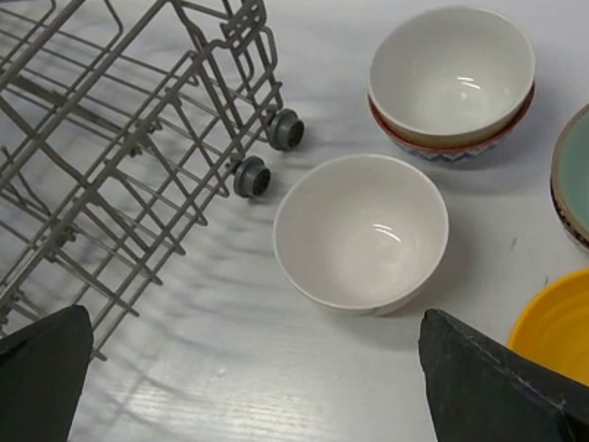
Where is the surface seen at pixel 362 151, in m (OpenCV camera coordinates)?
(0.056, -0.057, 0.490)

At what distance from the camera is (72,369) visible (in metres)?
0.133

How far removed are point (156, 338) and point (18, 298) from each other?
12.8 centimetres

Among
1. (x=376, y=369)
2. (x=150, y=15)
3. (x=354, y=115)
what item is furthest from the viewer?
(x=354, y=115)

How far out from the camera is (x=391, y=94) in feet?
1.476

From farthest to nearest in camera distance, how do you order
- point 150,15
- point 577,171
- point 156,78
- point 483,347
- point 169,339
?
point 156,78, point 169,339, point 577,171, point 150,15, point 483,347

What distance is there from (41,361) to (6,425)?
17mm

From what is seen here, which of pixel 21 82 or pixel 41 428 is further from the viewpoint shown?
pixel 21 82

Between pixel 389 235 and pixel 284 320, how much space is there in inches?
4.05

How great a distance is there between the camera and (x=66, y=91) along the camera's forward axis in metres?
0.576

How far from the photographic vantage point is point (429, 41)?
451 mm

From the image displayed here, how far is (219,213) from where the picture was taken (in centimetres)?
49.2

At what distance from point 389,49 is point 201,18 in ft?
0.776

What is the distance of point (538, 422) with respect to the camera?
0.081 m

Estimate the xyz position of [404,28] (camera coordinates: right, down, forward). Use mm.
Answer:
(83, -145, 445)

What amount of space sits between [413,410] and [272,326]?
119mm

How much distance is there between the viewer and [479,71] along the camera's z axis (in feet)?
1.482

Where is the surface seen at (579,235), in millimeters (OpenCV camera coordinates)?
(173, 9, 356)

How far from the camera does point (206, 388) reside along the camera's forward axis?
0.421m

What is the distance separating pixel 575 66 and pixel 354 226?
0.752 ft

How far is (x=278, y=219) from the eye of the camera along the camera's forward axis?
1.320 ft

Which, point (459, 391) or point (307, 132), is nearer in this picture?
point (459, 391)

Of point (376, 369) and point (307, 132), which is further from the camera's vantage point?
point (307, 132)
